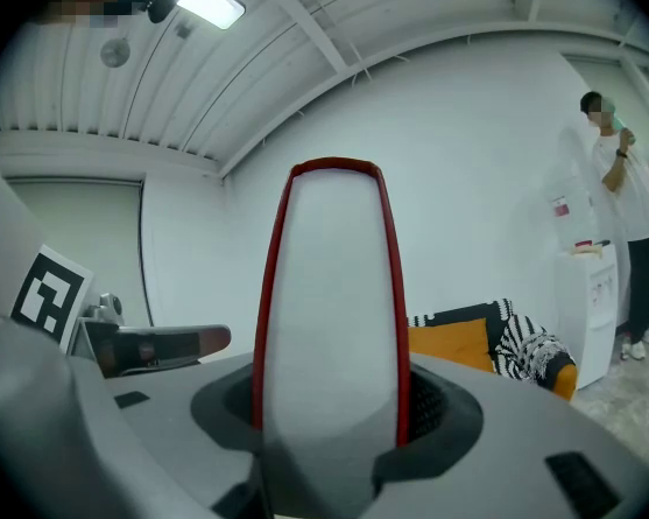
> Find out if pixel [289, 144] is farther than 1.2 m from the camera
yes
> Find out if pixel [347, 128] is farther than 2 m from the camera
no
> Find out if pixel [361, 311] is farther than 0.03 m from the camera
yes
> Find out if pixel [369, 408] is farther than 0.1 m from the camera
no
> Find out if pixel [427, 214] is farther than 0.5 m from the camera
yes
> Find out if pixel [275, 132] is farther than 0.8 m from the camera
yes
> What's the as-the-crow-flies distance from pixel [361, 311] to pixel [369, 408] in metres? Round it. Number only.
0.04
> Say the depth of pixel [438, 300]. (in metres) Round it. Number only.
1.00
